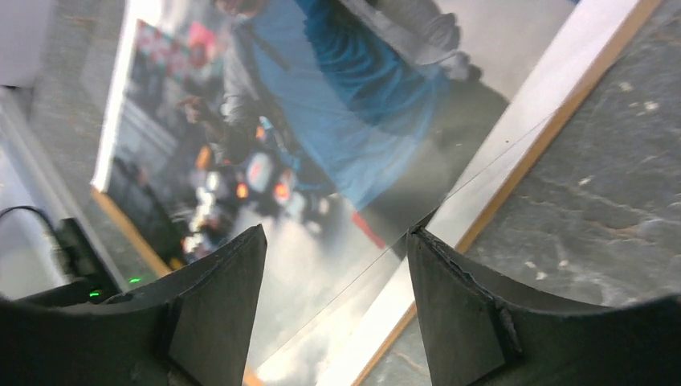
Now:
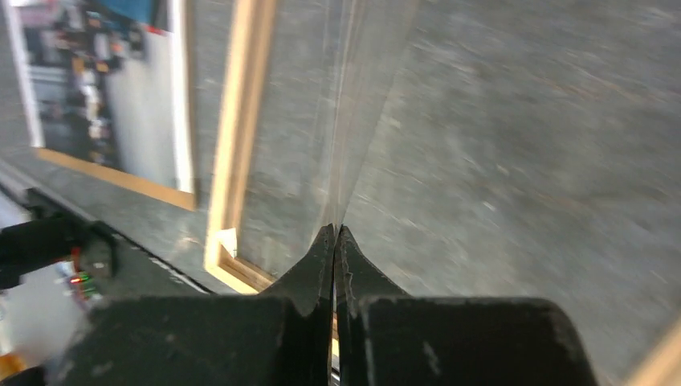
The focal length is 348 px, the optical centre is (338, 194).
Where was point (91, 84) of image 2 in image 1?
[216, 196]
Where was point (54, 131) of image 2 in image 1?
[128, 190]
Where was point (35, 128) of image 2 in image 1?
[103, 165]
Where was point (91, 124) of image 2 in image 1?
[190, 234]
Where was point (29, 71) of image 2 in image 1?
[125, 105]
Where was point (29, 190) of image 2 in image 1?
[68, 221]
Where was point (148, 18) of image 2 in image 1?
[367, 211]
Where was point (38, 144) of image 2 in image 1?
[100, 186]
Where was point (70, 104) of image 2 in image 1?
[170, 189]
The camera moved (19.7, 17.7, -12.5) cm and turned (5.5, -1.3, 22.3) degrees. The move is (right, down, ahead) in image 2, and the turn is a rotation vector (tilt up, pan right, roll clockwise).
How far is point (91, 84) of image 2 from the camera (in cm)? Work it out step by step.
Match in image 1: (216, 196)
Lens distortion: small
Without the rotation = (216, 196) rotated by (-5.5, 1.3, -22.3) degrees = (240, 274)
Parallax in y = 274 - 84 = 190 px
Pixels from centre = 274 - 194 = 80 px
Depth = (focal length * move down - pixels from centre * move ahead) / parallax = (348 * 17.7 - 80 * (-12.5)) / 190 = (6159.6 - (-1000)) / 190 = 7159.6 / 190 = 37.7 cm
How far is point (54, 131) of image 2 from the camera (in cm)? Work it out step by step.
Match in image 1: (128, 190)
Lens distortion: small
Without the rotation = (128, 190) rotated by (-5.5, 1.3, -22.3) degrees = (156, 301)
Parallax in y = 301 - 131 = 170 px
Pixels from centre = 301 - 194 = 107 px
Depth = (focal length * move down - pixels from centre * move ahead) / parallax = (348 * 17.7 - 107 * (-12.5)) / 170 = (6159.6 - (-1337.5)) / 170 = 7497.1 / 170 = 44.1 cm
